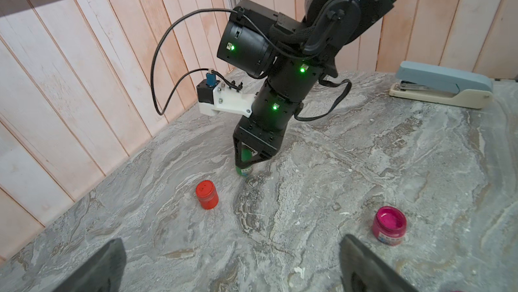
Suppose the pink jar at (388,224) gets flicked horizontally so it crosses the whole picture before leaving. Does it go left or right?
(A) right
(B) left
B
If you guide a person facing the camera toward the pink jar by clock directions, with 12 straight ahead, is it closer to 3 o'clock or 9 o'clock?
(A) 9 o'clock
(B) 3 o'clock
A
